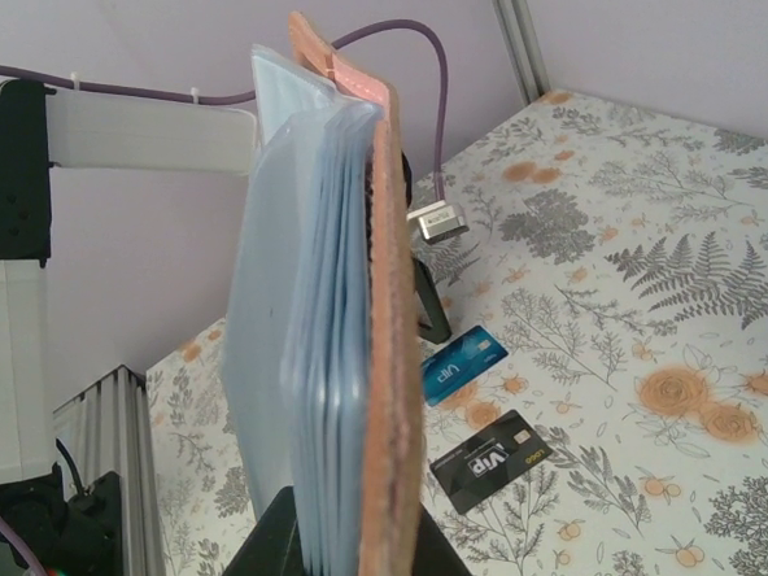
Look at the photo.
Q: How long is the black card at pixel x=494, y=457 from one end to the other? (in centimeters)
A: 8.5 centimetres, roughly.
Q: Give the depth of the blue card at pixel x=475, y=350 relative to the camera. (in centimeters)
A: Maybe 52.2 centimetres.
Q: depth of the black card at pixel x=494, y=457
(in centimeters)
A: 43.9 centimetres from the camera.
